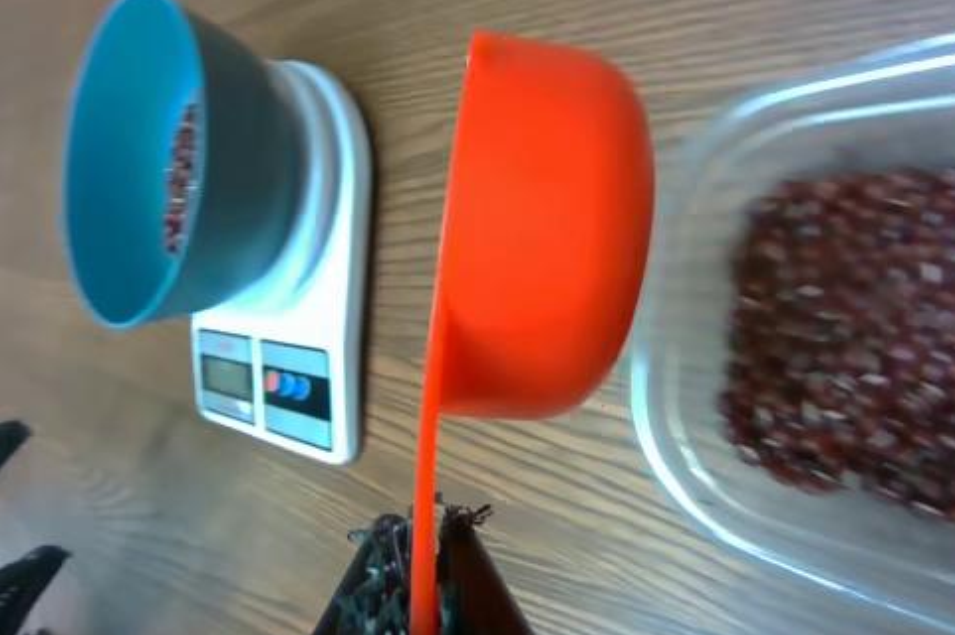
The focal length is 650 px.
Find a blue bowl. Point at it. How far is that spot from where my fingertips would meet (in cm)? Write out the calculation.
Where the fingertips would meet: at (436, 551), depth: about 9.5 cm
Blue bowl: at (161, 60), depth: about 36.2 cm
Ahead = object depth - fingertip depth = 36.2 - 9.5 = 26.7 cm
Right of the fingertips: about -15.6 cm
Down from the fingertips: about -17.9 cm
Distance = sqrt(ahead^2 + right^2 + down^2) = sqrt(26.7^2 + (-15.6)^2 + (-17.9)^2) = 35.7 cm
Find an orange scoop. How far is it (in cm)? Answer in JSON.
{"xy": [550, 181], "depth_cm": 9.6}
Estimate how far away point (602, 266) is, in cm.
9.7
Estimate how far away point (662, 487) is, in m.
0.24
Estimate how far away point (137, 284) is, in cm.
36.9
